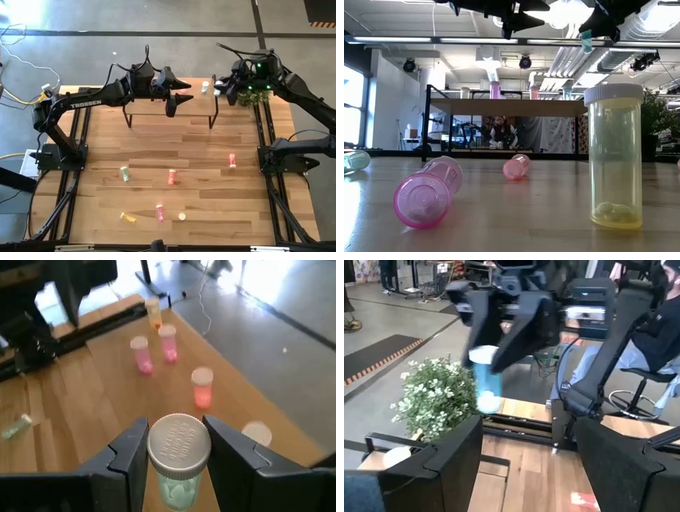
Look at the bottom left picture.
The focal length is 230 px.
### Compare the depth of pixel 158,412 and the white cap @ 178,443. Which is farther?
Pixel 158,412

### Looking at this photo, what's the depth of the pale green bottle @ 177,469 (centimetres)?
Approx. 8.3 cm

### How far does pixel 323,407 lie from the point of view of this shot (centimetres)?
Approx. 135.8 cm

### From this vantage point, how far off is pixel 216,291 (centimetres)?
Approx. 230.0 cm

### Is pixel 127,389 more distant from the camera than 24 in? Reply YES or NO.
NO

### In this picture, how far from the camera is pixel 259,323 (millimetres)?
Approx. 1902 mm

